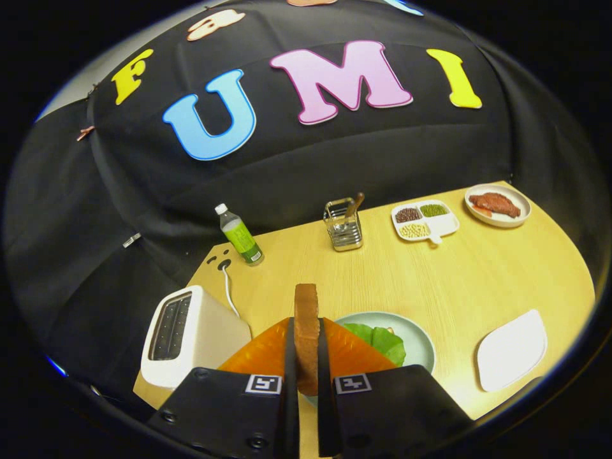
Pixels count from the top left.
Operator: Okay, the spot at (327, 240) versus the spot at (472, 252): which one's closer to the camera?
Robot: The spot at (472, 252), it seems.
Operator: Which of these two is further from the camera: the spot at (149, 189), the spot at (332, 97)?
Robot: Farther: the spot at (149, 189)
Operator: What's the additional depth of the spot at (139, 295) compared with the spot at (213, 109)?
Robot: Around 19.0 centimetres, I think.
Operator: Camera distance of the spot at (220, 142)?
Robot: It's roughly 58.7 centimetres from the lens.
